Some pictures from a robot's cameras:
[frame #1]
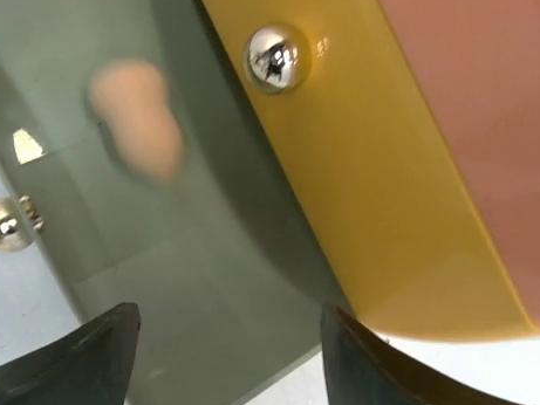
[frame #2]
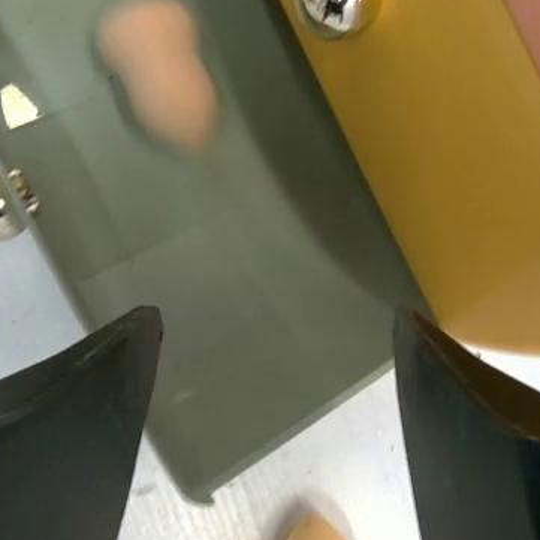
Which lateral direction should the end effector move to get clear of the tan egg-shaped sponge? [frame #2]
Right

